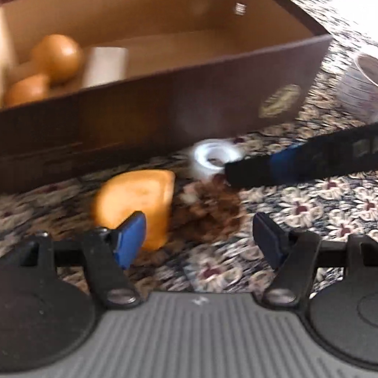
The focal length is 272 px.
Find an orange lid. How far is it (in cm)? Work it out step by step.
Pixel: (135, 200)
Opposite edges: (92, 202), (171, 212)
Span in pixels = sqrt((171 - 92)^2 + (212 - 202)^2) = 80 px
True span ≈ 5.9 cm
Distance = focal length * true span / span in pixels = 272 * 5.9 / 80 = 20.1 cm
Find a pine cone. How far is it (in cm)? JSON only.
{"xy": [208, 204], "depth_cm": 17.7}
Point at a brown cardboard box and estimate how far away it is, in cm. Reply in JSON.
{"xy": [135, 124], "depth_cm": 18.6}
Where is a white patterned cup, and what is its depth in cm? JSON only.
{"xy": [368, 83], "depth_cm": 27.0}
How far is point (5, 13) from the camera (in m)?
0.23
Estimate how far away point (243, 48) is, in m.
0.34
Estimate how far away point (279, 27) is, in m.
0.27
